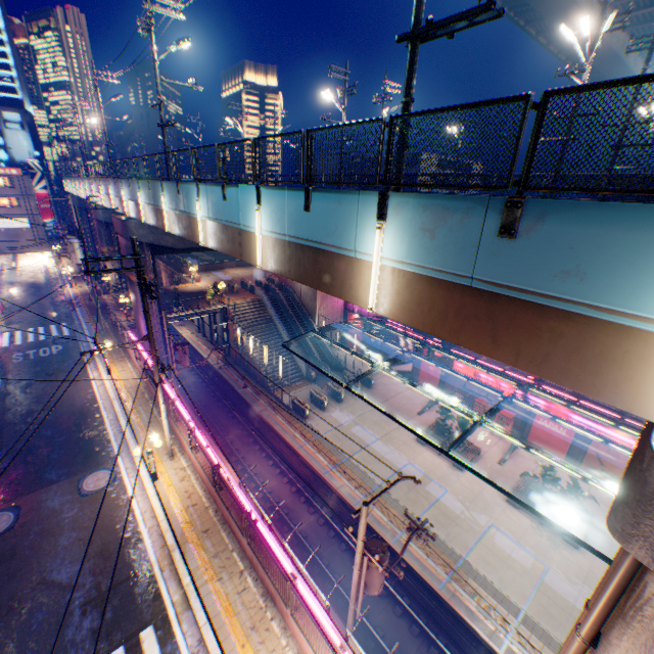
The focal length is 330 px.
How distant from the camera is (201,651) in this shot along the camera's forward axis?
9.12 metres

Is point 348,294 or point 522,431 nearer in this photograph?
point 348,294

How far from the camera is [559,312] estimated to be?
4.66m

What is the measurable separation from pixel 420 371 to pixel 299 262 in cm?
2631

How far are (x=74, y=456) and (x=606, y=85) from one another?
68.7ft

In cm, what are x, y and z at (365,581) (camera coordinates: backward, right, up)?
(-1080, 127, -842)

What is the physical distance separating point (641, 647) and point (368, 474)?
19366mm

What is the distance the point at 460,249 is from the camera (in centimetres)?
554

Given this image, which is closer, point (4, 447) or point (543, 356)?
point (543, 356)

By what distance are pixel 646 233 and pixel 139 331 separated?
104ft

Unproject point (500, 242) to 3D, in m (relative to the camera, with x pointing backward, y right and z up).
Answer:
(-5.04, 2.67, 1.30)

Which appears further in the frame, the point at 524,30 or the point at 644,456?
the point at 524,30

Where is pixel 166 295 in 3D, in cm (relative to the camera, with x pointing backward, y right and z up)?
(-3641, -1792, 347)

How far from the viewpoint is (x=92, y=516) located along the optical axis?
41.5ft

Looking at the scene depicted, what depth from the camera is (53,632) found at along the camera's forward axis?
9.38 meters

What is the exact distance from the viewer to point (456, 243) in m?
5.57

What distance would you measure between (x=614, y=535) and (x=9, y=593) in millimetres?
15874

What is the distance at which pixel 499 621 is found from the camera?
15.0m

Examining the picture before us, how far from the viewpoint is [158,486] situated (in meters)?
13.8

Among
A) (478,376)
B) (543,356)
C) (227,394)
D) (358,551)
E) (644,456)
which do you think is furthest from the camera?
(227,394)

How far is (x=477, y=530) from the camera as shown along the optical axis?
19.0 metres

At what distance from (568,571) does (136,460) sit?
2257 cm

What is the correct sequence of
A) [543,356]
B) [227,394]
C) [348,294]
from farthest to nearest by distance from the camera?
[227,394] > [348,294] > [543,356]
